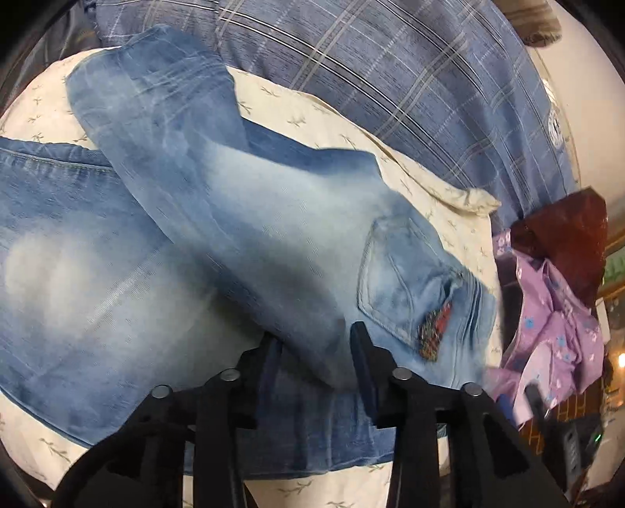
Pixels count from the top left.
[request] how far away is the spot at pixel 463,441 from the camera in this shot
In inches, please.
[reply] Around 1.8 inches
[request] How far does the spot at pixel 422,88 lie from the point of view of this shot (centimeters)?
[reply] Around 26.3 centimeters
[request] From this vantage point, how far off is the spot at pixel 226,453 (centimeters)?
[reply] Around 4.3 centimeters
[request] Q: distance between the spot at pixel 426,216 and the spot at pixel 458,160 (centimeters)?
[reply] Around 13.7 centimeters
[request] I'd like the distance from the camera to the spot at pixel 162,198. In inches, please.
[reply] Around 4.0 inches
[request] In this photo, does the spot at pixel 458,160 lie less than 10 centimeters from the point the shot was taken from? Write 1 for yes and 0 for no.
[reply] 0
